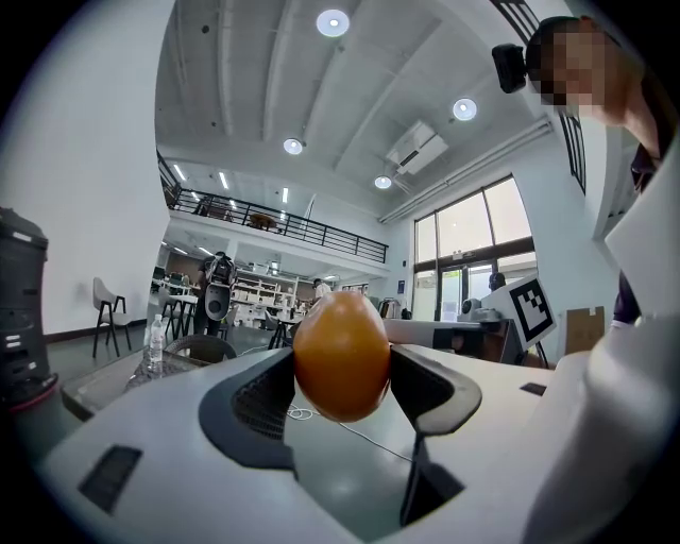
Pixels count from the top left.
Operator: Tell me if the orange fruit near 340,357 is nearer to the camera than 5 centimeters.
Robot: no
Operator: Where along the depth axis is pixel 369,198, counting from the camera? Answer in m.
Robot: roughly 5.708 meters
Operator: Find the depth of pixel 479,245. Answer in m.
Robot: roughly 3.026 meters
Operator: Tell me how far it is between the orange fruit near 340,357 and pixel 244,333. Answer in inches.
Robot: roughly 159.9 inches
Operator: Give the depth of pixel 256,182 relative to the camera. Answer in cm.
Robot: roughly 532.3 centimeters
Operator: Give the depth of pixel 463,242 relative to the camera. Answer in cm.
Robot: roughly 343.8 centimeters
